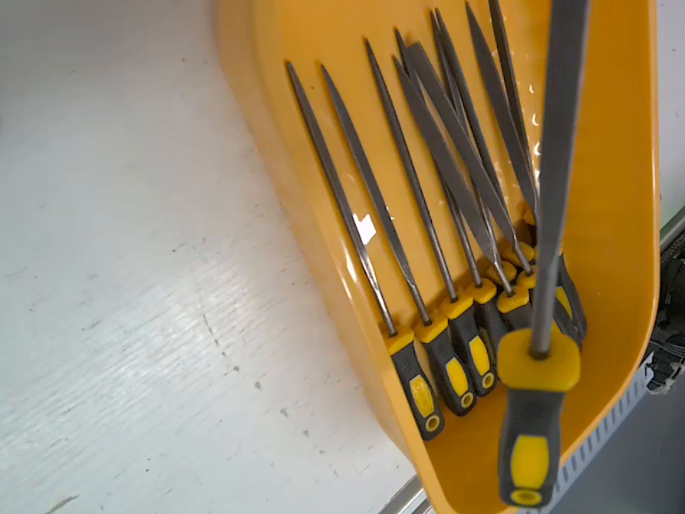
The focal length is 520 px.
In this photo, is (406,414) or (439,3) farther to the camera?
(439,3)

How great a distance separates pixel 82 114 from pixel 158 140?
20 millimetres

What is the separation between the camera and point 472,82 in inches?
9.27

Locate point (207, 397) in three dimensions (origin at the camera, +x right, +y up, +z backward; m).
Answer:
(-0.048, -0.051, -0.215)

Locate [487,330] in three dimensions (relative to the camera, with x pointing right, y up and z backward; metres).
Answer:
(0.075, -0.036, -0.257)

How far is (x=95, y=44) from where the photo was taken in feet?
0.572

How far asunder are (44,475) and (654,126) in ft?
0.862

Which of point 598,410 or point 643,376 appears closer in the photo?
point 598,410

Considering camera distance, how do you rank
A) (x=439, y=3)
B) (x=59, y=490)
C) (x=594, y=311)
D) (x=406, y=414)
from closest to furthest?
(x=406, y=414)
(x=59, y=490)
(x=439, y=3)
(x=594, y=311)

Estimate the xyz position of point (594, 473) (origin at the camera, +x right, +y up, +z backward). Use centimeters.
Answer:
(20.7, -17.0, -38.2)

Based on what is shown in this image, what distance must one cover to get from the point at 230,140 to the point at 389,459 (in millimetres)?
166

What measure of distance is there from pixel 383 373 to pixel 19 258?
0.107 meters

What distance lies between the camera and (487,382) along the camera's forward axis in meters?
0.265

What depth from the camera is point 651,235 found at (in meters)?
0.229

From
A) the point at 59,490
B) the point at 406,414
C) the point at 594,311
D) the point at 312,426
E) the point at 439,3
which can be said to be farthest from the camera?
the point at 594,311

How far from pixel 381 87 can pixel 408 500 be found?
206 mm

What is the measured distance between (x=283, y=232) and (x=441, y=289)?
0.083 m

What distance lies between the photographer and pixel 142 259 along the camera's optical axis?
0.633ft

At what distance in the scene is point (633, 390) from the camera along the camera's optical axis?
0.379 meters

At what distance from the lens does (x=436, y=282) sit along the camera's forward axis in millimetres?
250

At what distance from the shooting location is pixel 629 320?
25.2 cm

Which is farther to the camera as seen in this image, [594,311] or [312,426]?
[594,311]

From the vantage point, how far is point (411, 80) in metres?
0.217
